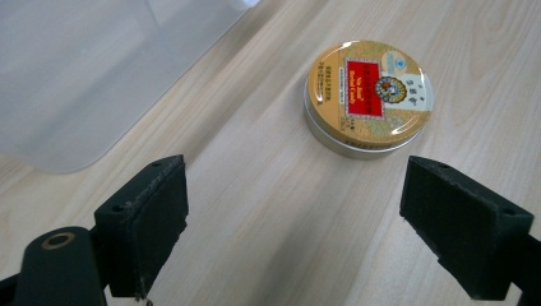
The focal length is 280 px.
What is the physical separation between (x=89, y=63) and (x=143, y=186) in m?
0.163

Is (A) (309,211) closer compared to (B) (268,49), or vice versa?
(A) (309,211)

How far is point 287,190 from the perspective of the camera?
6.07 inches

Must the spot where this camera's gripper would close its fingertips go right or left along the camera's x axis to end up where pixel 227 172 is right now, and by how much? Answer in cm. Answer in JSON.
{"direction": "left", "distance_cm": 3.4}

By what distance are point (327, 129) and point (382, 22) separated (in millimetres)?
117

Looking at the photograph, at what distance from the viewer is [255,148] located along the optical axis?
0.164m

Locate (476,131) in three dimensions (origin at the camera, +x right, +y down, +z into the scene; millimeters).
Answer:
(128, -13, 170)

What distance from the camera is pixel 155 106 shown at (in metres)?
0.175

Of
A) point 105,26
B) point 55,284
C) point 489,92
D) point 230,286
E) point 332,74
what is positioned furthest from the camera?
point 105,26

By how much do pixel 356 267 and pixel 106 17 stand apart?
9.48 inches

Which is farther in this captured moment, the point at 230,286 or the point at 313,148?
the point at 313,148

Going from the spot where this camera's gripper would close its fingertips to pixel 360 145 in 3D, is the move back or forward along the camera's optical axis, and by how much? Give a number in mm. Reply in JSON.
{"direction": "forward", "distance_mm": 31}

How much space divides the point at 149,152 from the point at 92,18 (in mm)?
127

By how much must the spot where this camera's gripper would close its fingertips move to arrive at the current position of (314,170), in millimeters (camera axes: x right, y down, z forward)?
(16, 2, 45)

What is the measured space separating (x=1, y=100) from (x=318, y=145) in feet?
0.665

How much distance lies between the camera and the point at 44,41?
196mm

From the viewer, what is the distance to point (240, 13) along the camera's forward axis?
20.9 cm

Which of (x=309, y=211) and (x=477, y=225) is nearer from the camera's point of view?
(x=477, y=225)

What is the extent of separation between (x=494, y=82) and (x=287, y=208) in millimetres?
166

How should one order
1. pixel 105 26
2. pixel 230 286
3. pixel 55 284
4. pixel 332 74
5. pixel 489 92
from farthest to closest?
pixel 105 26 > pixel 489 92 > pixel 332 74 > pixel 230 286 > pixel 55 284

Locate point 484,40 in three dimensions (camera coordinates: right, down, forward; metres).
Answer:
(0.156, -0.083, 0.200)

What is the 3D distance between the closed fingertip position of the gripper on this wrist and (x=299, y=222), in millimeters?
45

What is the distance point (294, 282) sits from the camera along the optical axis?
0.446 ft

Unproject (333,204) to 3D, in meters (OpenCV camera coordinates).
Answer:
(0.034, 0.028, 0.151)

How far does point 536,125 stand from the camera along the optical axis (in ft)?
0.566

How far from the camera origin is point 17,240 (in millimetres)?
142

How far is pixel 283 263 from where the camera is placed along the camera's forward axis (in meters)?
0.139
